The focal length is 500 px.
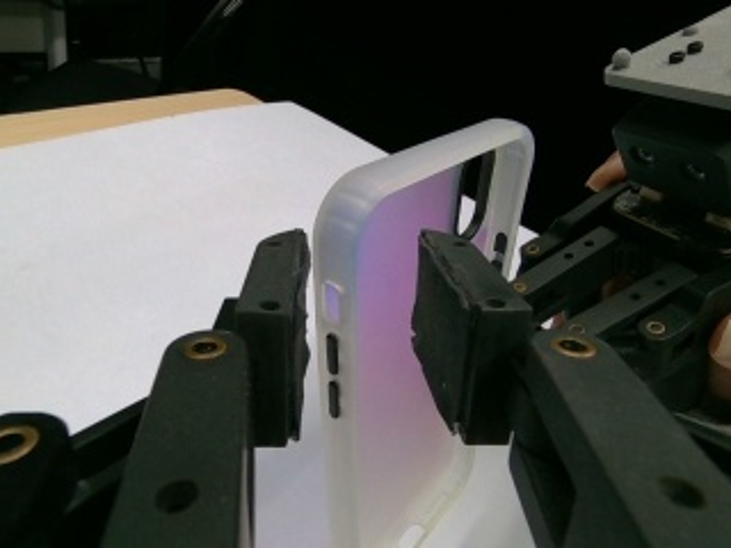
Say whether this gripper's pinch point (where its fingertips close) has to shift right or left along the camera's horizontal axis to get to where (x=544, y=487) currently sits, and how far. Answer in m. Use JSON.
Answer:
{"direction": "right", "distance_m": 0.024}

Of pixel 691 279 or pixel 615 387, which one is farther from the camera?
pixel 691 279

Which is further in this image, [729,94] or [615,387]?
[729,94]

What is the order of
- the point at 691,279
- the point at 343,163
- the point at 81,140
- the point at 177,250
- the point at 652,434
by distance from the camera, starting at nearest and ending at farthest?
the point at 652,434 < the point at 691,279 < the point at 177,250 < the point at 81,140 < the point at 343,163

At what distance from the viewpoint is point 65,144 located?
1.347ft

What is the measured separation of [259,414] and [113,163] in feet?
1.32

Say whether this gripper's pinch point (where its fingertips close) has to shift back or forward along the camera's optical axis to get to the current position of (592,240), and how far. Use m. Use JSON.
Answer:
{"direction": "forward", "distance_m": 0.086}

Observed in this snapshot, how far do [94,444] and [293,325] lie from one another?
0.107 ft

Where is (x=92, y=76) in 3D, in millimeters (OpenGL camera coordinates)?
(-587, 425, -1020)

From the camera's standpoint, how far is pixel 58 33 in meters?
1.49

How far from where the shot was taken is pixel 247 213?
0.42m

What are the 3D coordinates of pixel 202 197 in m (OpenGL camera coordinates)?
(-0.139, 0.065, -0.413)

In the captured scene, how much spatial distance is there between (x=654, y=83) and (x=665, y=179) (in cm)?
3.5

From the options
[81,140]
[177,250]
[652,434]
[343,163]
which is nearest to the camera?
[652,434]

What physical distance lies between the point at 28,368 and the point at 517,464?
0.26 metres

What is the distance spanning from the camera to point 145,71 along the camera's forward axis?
2.13 metres

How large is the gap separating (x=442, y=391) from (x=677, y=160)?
12.5cm

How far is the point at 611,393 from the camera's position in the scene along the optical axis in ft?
0.21

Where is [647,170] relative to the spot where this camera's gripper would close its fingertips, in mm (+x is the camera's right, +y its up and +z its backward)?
(98, 44, -67)

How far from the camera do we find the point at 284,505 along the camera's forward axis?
23.2cm

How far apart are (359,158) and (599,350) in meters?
0.52

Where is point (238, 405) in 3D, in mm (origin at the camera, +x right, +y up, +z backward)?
(-16, -16, -60)

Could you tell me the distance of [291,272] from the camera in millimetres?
92

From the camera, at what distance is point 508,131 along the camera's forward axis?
131 mm

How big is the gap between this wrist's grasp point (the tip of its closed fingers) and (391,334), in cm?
3.2

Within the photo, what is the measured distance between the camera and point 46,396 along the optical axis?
0.766ft

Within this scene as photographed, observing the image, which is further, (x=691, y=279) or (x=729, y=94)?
(x=691, y=279)
